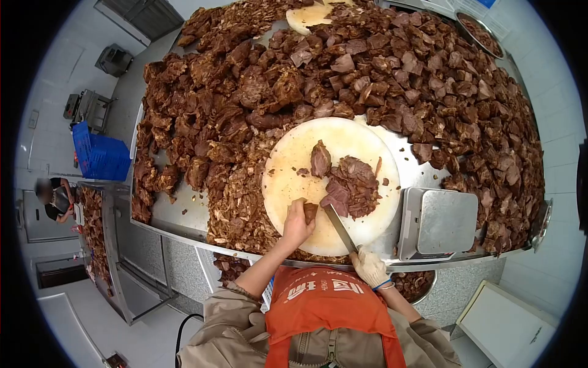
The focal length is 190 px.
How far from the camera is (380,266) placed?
1.411ft

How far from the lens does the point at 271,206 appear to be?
0.590m

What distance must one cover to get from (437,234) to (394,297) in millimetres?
196

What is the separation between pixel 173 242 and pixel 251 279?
1.777m

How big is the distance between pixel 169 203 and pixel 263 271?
23.11 inches

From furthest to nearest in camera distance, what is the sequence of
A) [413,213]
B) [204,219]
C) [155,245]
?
[155,245]
[204,219]
[413,213]

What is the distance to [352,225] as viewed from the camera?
1.834ft

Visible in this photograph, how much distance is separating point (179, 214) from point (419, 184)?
94.1 centimetres

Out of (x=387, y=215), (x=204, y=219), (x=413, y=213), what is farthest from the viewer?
(x=204, y=219)

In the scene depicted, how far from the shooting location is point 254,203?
22.92 inches

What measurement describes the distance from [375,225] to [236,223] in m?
0.441

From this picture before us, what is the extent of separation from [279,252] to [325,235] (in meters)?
0.180

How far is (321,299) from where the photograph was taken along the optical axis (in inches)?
10.57

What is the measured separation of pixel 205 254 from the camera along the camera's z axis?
1.144 metres

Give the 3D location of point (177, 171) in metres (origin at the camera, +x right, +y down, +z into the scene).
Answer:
(-0.512, -0.058, 0.640)

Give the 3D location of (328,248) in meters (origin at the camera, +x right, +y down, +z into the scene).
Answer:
(0.077, 0.191, 0.563)

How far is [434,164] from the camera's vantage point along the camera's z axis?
0.544m

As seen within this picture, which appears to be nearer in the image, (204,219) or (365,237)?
(365,237)

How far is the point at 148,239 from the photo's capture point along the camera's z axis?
1571mm

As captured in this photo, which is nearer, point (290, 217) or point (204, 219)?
point (290, 217)

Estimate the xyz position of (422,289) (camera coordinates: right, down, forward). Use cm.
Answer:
(100.5, 87.7, 120.2)

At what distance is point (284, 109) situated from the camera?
0.585 metres
